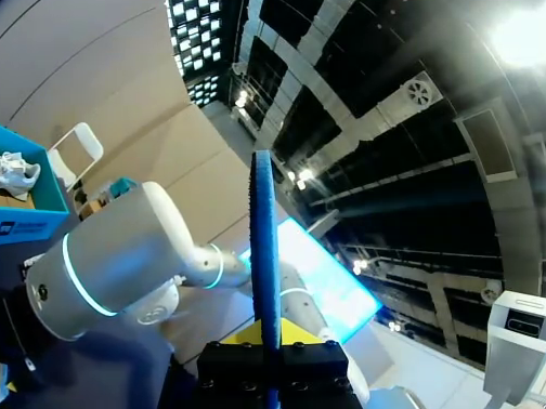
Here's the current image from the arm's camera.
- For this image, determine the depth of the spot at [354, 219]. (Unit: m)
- Looks like 7.11 m.
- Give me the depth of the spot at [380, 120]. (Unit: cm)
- About 438 cm from the camera.
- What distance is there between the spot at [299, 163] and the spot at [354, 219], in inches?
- Roughly 109 in in a straight line.
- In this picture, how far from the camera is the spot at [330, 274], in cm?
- Maybe 153 cm.
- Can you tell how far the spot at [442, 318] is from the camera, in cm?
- Roughly 502 cm from the viewpoint.
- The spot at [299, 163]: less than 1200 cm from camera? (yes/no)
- Yes
